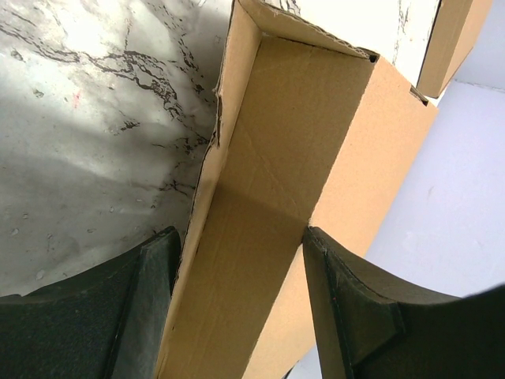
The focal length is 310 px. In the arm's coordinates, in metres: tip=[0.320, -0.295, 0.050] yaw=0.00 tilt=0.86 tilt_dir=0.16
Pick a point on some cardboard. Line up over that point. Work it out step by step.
Cardboard: at (321, 128)
Where the gripper would land: (208, 210)
Error right in the image ~ 0.037 m
Error up in the image ~ 0.045 m
Image right, in the arm's axes = (cos(yaw), sin(yaw)) = (cos(0.00), sin(0.00)) = (1.000, 0.000)
Image up, in the arm's axes = (-sin(yaw), cos(yaw)) = (0.000, 1.000)
Move = error right * image right + error up * image up = 0.037 * (1.000, 0.000) + 0.045 * (0.000, 1.000) = (0.037, 0.045) m
New position = tip + move = (0.320, -0.295) + (0.037, 0.045) = (0.357, -0.250) m
Length of the move = sqrt(0.037**2 + 0.045**2) = 0.058 m
Lined up to begin with (within 0.02 m)? 0.058 >= 0.02, so no
